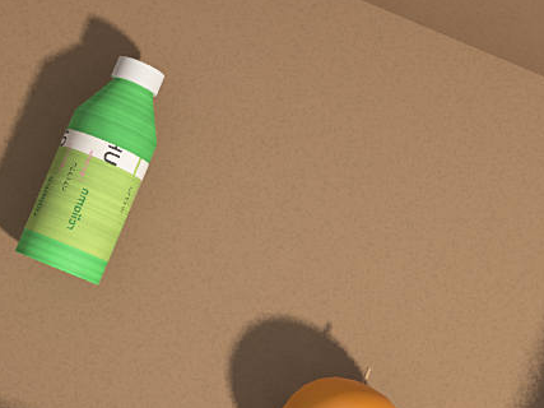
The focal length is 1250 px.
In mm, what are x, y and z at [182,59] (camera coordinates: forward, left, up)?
(811, 57, 93)

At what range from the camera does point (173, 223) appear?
800 mm

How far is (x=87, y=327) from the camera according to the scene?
31.10 inches

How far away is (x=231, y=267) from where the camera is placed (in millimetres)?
799

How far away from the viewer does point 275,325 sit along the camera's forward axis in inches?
31.34

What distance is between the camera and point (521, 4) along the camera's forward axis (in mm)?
711

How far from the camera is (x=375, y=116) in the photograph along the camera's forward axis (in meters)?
0.814

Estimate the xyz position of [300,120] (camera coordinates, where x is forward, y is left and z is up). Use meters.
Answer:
(0.811, -0.018, 0.054)

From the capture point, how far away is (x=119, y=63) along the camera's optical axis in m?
0.768

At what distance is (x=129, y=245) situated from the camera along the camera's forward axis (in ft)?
2.614

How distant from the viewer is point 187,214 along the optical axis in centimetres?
80.1

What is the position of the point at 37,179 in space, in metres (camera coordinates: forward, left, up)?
(0.798, 0.149, 0.016)
